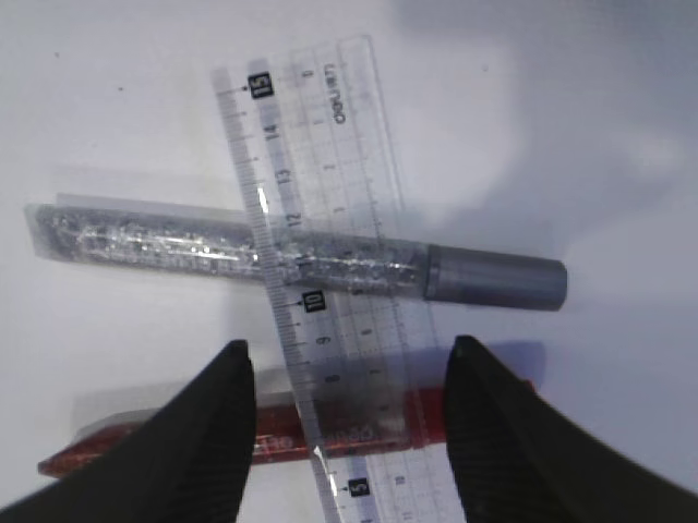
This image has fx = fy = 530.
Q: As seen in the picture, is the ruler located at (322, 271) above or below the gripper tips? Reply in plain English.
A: The ruler located at (322, 271) appears above the gripper tips in the picture.
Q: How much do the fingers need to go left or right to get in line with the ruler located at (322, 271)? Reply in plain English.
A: To line the gripper up with the ruler located at (322, 271), it needs to move 0.5 centimetres to the left.
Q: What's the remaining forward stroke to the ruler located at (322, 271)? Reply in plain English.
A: The axial distance from the jaws to the ruler located at (322, 271) is 1.2 centimetres.
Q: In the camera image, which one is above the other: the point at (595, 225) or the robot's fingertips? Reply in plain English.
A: The point at (595, 225) appears above the robot's fingertips in the camera image.
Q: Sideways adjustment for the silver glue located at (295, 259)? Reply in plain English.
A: To line the gripper up with the silver glue located at (295, 259), it needs to move 1.2 centimetres to the left.
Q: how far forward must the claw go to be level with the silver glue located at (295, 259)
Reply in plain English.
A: Depth-wise, along the approach, the silver glue located at (295, 259) lies in front of the fingers by 1.4 centimetres.
